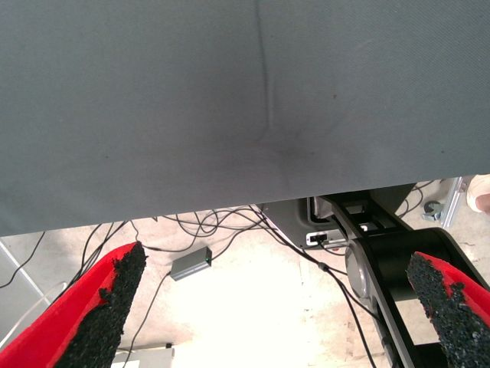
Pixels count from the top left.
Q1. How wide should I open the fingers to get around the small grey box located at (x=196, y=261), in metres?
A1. 0.091

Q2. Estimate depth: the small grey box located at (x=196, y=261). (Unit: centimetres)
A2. 138.3

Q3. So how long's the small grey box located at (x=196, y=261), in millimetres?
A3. 211

